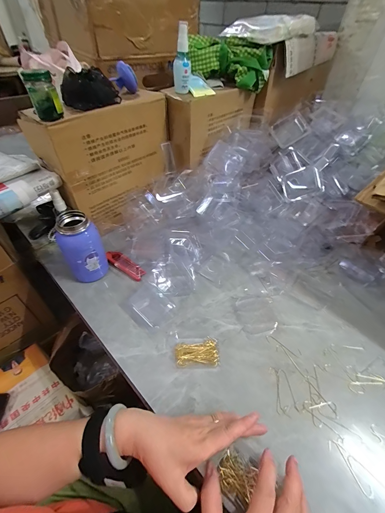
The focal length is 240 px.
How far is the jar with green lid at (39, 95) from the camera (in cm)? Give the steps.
Edge pixels: (33, 69), (55, 121)
True size: about 9.2 cm
Apparent size = sqrt((55 - 33)^2 + (121 - 69)^2) = 56 px
Distance from the camera = focal length * true size / apparent size = 240 * 9.2 / 56 = 39.4 cm
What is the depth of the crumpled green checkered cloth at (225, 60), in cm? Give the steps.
Edge pixels: (188, 52), (269, 71)
True size: about 21.1 cm
Apparent size = sqrt((269 - 188)^2 + (71 - 52)^2) = 83 px
Distance from the camera = focal length * true size / apparent size = 240 * 21.1 / 83 = 61.0 cm
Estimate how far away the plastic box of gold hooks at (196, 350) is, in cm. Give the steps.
Edge pixels: (173, 352), (218, 352)
True size: about 7.5 cm
Apparent size = 218 - 173 = 45 px
Distance from the camera = focal length * true size / apparent size = 240 * 7.5 / 45 = 40.0 cm
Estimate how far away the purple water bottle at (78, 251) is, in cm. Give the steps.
Edge pixels: (64, 211), (98, 280)
True size: about 15.2 cm
Apparent size = sqrt((98 - 64)^2 + (280 - 211)^2) = 77 px
Distance from the camera = focal length * true size / apparent size = 240 * 15.2 / 77 = 47.4 cm
